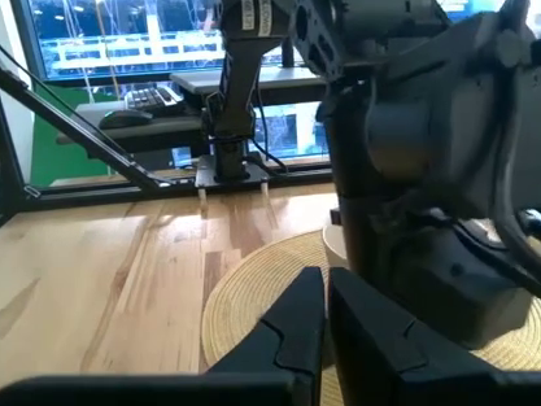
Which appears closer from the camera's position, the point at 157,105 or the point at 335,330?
the point at 335,330

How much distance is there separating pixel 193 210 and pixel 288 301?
59.8cm

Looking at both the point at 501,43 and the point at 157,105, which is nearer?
the point at 501,43

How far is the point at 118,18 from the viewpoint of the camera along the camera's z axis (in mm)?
3149

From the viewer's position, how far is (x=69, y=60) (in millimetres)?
3193

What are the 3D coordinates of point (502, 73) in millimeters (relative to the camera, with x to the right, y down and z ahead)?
(91, -51, 162)

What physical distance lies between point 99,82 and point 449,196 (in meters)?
3.509

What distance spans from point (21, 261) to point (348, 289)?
0.564 m

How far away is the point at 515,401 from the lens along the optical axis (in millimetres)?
34

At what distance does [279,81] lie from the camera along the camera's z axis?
108.5 centimetres

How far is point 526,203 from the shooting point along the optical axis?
0.163 metres

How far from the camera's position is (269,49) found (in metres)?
0.492

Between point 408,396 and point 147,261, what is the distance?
0.496m

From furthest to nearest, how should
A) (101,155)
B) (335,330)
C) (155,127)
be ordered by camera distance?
1. (155,127)
2. (101,155)
3. (335,330)

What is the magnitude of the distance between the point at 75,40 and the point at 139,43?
0.450 m

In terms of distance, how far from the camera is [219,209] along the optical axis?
2.185ft

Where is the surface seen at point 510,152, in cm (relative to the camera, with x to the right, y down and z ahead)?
(9.2, -2.0, 15.8)

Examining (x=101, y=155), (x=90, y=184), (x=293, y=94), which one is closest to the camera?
(x=101, y=155)

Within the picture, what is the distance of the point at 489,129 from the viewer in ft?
0.526

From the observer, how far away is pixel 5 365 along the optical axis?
0.358 m

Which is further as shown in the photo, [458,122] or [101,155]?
[101,155]

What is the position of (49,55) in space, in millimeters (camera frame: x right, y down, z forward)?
(-1618, -1087, 3169)
